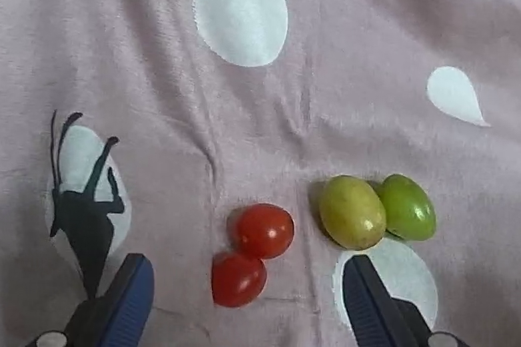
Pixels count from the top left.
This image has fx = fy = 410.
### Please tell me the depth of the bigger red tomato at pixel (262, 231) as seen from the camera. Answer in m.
0.201 metres

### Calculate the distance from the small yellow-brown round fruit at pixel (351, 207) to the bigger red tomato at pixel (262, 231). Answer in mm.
50 millimetres

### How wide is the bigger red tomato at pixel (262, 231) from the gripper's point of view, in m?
0.030 metres

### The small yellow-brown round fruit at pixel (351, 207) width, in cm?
3.5 centimetres

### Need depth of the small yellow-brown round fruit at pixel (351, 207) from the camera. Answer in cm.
21.3 centimetres

